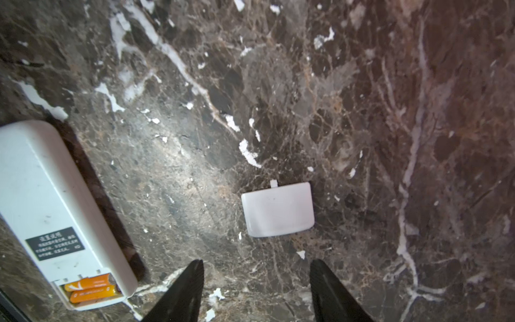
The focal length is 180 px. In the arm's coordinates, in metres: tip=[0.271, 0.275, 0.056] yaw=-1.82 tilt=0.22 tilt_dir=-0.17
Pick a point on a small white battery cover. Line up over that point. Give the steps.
Small white battery cover: at (278, 209)
Where the gripper would land: (254, 228)
Gap right in the image ≈ 0.017 m
Gap up in the image ≈ 0.015 m
Image right, in the arm's axes = (cos(yaw), sin(yaw)) = (cos(-1.82), sin(-1.82)) = (-0.247, -0.969)
Image up, in the arm's axes = (-sin(yaw), cos(yaw)) = (0.969, -0.247)
Move = gap right × image right + gap up × image up = 0.017 × (-0.247, -0.969) + 0.015 × (0.969, -0.247) = (0.010, -0.020) m
Target = tip + move = (0.271, 0.275) + (0.010, -0.020) = (0.281, 0.255) m
Distance to move = √(0.010² + (-0.020)²) = 0.022 m
Lined up already (within 0.02 m)? 0.022 ≥ 0.02, so no
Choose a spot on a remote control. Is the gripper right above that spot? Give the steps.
Remote control: at (56, 209)
Where the gripper would land: (254, 228)
Gap right in the image ≈ -0.128 m
Gap up in the image ≈ 0.020 m
Image right, in the arm's axes = (cos(yaw), sin(yaw)) = (cos(-1.82), sin(-1.82)) = (-0.247, -0.969)
Image up, in the arm's axes = (-sin(yaw), cos(yaw)) = (0.969, -0.247)
Move = gap right × image right + gap up × image up = -0.128 × (-0.247, -0.969) + 0.020 × (0.969, -0.247) = (0.051, 0.119) m
Target = tip + move = (0.271, 0.275) + (0.051, 0.119) = (0.322, 0.394) m
Distance to move = √(0.051² + 0.119²) = 0.129 m
Lined up (within 0.02 m)? 0.129 ≥ 0.02, so no
